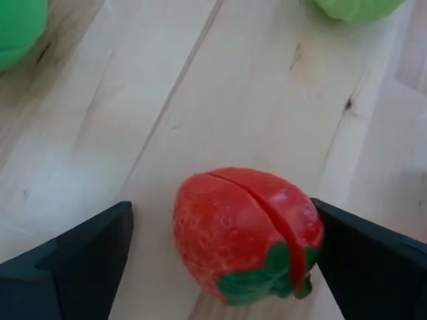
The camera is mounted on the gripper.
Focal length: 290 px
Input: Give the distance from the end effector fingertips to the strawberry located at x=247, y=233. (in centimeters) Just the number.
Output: 3.2
